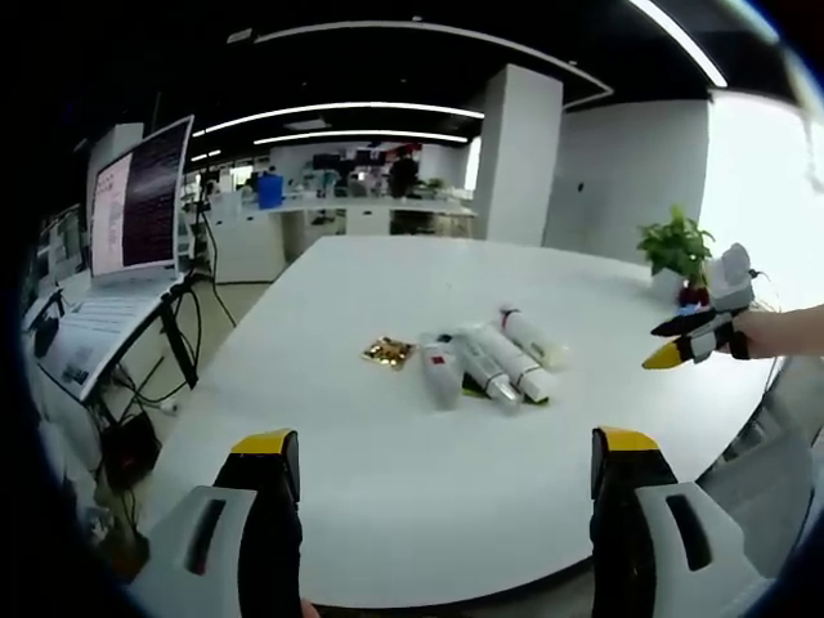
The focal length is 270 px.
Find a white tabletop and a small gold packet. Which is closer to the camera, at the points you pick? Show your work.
White tabletop: pixel (388, 477), depth ≈ 22.1 cm
Small gold packet: pixel (388, 353), depth ≈ 39.3 cm
Comparison: 22.1 < 39.3
Answer: white tabletop
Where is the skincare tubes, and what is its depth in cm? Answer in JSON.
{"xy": [491, 362], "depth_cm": 34.8}
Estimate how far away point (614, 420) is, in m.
0.295
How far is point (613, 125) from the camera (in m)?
2.009
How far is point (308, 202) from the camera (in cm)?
244.9
